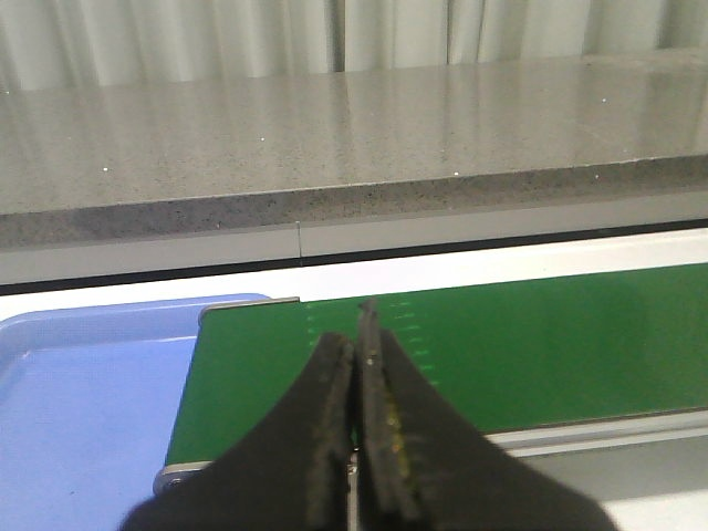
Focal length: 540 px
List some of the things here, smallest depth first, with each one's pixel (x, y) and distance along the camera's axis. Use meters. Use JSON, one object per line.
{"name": "green board", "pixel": [544, 352], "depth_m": 0.368}
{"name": "blue plastic tray", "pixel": [90, 397], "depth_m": 0.446}

